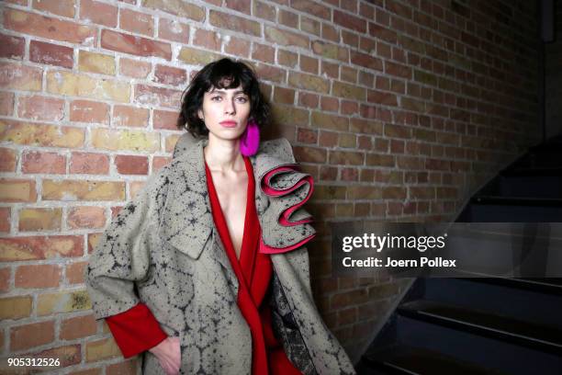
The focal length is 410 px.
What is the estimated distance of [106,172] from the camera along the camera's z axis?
55.4 inches

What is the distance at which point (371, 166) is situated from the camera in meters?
2.31

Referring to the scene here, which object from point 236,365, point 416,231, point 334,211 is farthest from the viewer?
point 416,231

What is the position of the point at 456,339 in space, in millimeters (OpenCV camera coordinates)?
(947, 818, 2197)

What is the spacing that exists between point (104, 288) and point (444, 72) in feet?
8.13

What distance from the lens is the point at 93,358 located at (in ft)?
4.56

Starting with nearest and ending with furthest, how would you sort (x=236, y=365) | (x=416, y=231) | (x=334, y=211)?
1. (x=236, y=365)
2. (x=334, y=211)
3. (x=416, y=231)

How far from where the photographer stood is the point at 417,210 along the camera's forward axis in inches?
102

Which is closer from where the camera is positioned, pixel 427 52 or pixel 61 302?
pixel 61 302

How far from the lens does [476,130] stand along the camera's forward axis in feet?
9.88

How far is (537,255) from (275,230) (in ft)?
5.83

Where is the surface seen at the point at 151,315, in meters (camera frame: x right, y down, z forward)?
(-0.41, 0.40, 1.28)

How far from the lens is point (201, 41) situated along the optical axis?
1.62 meters

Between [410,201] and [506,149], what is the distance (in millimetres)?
1344

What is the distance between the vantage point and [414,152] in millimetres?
2555

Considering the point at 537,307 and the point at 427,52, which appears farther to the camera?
the point at 427,52

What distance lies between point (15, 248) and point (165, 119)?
2.13 ft

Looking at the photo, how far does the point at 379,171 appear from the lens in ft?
7.73

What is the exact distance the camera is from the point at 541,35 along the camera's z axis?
10.8 feet

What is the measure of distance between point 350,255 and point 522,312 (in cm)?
99

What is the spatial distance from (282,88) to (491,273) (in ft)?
5.44

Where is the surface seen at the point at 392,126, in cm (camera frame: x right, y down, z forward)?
(66, -36, 242)

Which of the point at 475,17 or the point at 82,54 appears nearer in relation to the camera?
the point at 82,54
